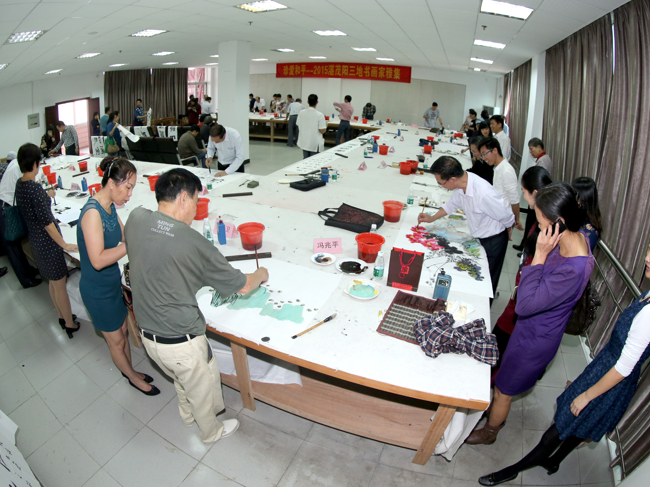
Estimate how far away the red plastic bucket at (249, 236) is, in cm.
278.5
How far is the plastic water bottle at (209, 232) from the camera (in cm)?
301.2
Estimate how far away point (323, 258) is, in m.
2.688
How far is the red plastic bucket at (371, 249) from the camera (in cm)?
269.3
